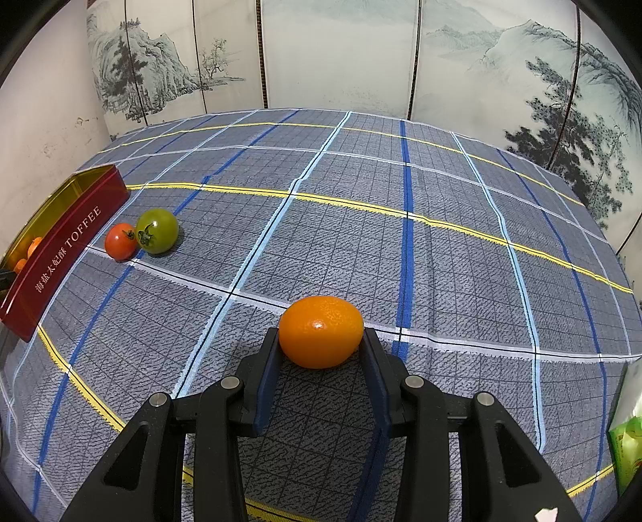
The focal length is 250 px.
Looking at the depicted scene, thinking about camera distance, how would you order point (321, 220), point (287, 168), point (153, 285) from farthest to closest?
point (287, 168)
point (321, 220)
point (153, 285)

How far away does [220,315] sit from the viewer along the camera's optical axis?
13.7 centimetres

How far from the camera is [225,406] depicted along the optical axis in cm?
6.4

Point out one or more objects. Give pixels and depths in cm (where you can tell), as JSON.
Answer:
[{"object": "green packet", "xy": [628, 454]}, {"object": "painted folding screen", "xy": [341, 52]}, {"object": "blue plaid cloth", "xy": [401, 225], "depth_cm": 18.6}, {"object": "small orange", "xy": [321, 331], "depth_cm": 9.9}, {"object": "green tomato", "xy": [157, 230], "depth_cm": 15.1}, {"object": "red tomato", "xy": [120, 242], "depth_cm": 15.3}]

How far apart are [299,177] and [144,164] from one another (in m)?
0.296

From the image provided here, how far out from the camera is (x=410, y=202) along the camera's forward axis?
0.676 ft

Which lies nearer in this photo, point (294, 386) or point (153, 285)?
point (294, 386)

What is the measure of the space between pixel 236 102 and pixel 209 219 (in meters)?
0.909

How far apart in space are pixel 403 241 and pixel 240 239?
0.398ft

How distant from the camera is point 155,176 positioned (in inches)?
10.52

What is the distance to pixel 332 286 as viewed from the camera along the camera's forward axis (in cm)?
15.0

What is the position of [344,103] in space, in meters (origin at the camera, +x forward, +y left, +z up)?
(0.666, -0.085, 0.552)

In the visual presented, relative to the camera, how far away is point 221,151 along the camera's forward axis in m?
0.292

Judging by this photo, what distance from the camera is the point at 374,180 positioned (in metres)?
0.231

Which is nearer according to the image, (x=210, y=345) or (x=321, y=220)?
(x=210, y=345)

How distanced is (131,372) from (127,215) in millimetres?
193

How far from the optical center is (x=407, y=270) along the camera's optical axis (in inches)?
6.16

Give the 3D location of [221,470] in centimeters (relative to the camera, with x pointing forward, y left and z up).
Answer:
(4.1, 2.3, -4.7)
